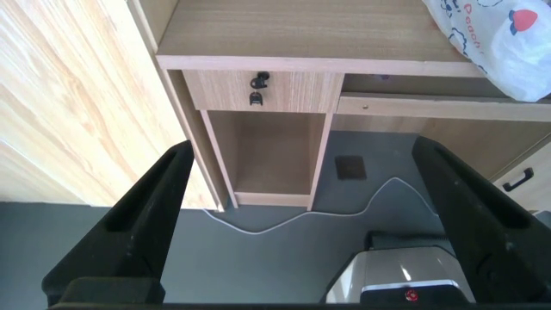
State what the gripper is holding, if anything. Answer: The gripper's jaws are open and hold nothing.
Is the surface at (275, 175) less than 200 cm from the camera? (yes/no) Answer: Yes.
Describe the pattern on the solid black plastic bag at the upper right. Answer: The bag is white with printed pictures, not solid black.
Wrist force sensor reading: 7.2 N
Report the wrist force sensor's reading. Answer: 7.2 N
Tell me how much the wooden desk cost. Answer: Can't tell from the photo.
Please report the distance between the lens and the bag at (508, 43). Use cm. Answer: 37.3
